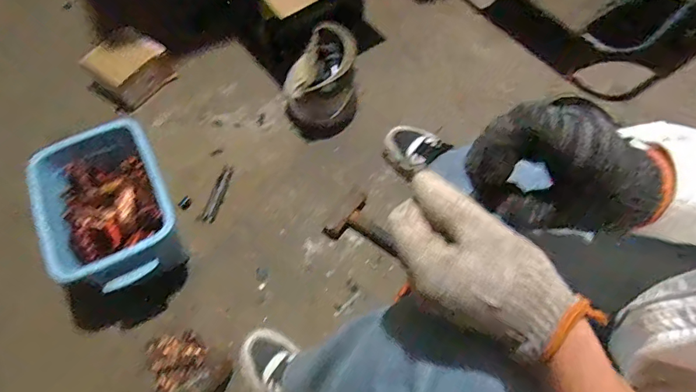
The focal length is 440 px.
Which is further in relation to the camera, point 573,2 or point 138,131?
point 573,2

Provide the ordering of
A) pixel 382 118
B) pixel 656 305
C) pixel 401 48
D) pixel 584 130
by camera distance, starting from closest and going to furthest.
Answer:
pixel 584 130 → pixel 656 305 → pixel 382 118 → pixel 401 48

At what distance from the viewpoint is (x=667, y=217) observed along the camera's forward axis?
0.30 m

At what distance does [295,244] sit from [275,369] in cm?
24.0

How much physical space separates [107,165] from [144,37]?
0.35 meters

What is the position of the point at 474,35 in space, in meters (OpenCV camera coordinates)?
(0.292, -0.371, 1.021)

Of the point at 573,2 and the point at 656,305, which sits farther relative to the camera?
the point at 573,2

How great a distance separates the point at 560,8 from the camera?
109.7cm

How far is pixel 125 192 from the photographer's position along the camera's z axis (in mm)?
765

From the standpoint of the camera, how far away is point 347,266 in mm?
825

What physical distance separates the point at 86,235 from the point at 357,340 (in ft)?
1.84

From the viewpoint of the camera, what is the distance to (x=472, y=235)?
262mm

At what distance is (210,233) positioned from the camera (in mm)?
852

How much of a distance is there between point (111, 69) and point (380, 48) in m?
0.60

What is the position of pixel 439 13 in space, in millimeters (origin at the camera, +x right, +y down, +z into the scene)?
(214, -428, 1036)

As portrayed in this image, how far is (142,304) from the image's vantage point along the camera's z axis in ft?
2.61

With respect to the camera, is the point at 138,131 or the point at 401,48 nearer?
the point at 138,131

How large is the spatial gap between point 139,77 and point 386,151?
1.902 feet

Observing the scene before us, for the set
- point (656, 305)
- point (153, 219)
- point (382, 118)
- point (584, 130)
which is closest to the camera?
point (584, 130)

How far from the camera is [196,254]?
32.97 inches

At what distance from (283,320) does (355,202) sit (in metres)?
0.26

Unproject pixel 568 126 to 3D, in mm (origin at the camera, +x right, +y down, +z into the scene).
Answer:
(124, -39, 249)

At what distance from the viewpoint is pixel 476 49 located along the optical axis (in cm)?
100.8
